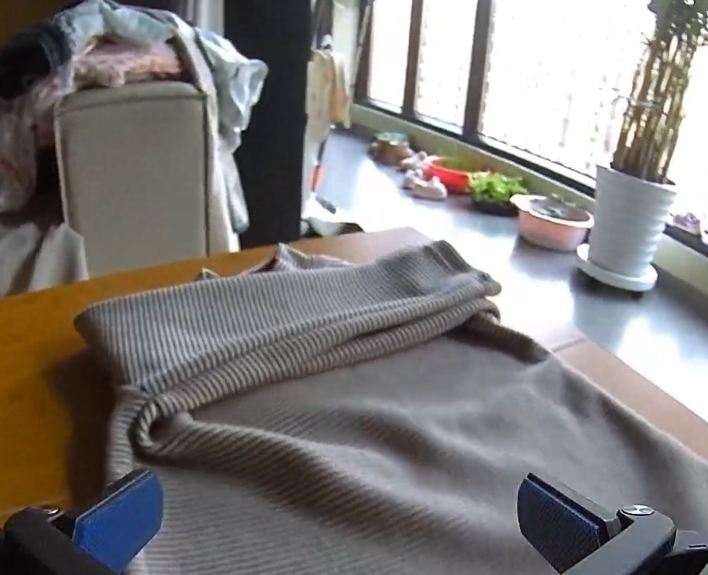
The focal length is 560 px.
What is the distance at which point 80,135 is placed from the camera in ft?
2.425

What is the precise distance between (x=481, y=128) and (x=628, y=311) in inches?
63.54

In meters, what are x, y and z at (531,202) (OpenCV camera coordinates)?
(0.744, -0.367, 2.258)

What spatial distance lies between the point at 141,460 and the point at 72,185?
2.075 ft

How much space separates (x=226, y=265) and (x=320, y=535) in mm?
322

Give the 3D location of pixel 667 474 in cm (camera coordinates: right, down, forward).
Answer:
(18.1, 10.2, 27.1)

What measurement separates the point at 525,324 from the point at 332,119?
4.799ft

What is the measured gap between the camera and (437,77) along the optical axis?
3255 mm

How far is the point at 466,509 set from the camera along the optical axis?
0.253 m

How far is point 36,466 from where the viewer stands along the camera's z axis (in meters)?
0.268

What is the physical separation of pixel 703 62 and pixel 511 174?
1.214 meters

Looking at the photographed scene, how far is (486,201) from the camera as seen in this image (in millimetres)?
2475

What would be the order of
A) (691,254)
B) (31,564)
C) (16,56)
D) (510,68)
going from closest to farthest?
(31,564) → (16,56) → (691,254) → (510,68)

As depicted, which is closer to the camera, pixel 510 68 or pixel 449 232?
pixel 449 232

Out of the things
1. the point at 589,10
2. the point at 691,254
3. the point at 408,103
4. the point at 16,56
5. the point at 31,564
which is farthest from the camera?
the point at 408,103

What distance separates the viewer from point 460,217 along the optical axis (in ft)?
7.886

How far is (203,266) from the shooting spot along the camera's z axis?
51.4cm

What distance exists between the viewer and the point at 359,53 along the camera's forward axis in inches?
157.04

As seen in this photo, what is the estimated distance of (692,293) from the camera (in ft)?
6.016

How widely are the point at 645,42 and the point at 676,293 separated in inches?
35.93

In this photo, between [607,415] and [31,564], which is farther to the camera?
[607,415]

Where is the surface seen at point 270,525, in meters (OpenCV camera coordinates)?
(-0.039, 0.111, 0.243)

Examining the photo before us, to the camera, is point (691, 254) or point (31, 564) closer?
point (31, 564)
